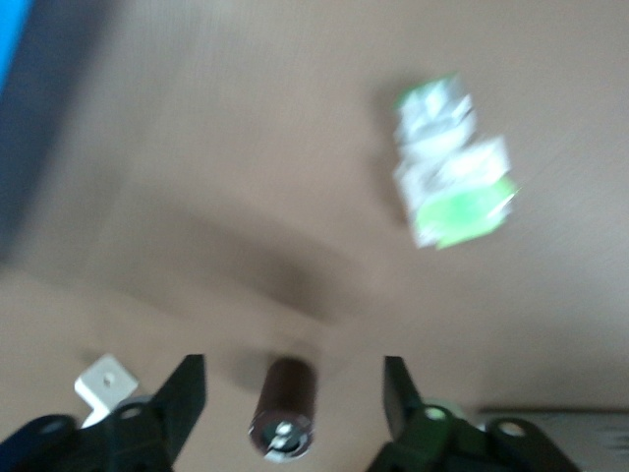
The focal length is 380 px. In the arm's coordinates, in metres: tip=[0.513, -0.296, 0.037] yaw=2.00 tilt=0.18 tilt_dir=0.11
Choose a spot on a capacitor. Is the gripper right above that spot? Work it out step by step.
Capacitor: at (282, 423)
Where the gripper would land: (302, 336)
Gap right in the image ~ -0.006 m
Gap up in the image ~ -0.023 m
Image right, in the arm's axes = (cos(yaw), sin(yaw)) = (cos(2.00), sin(2.00)) = (-0.416, 0.909)
Image up, in the arm's axes = (-sin(yaw), cos(yaw)) = (-0.909, -0.416)
Move = gap right * image right + gap up * image up = -0.006 * (-0.416, 0.909) + (-0.023) * (-0.909, -0.416) = (0.023, 0.004) m
Goal = tip + move = (0.513, -0.296) + (0.023, 0.004) = (0.536, -0.292) m
Length of the move = sqrt(0.023**2 + 0.004**2) = 0.023 m
Lined up (within 0.02 m)? 0.023 >= 0.02, so no
